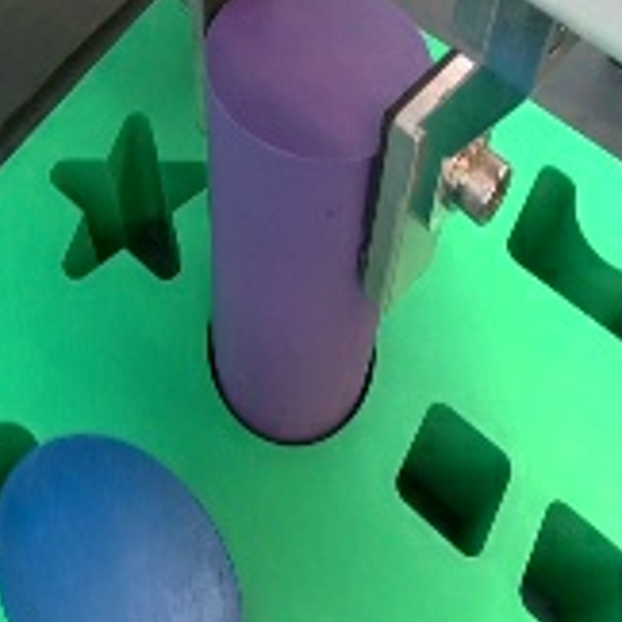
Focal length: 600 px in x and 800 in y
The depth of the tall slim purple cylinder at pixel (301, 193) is 12.2cm.
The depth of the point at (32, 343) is 17.7cm.
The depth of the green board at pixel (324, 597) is 15.9cm.
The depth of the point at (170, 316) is 18.5cm.
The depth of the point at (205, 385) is 17.8cm.
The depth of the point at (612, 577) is 18.1cm.
